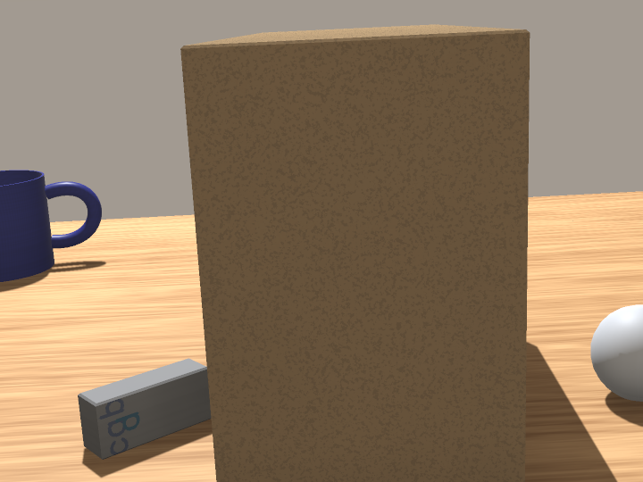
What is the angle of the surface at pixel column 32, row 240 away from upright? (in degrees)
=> 0
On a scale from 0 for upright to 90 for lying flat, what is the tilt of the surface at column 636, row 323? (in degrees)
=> 56
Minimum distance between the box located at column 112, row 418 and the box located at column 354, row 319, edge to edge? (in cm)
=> 1.7
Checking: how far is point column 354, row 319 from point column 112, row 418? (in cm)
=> 13.1
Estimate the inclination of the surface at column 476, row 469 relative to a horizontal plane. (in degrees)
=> 90
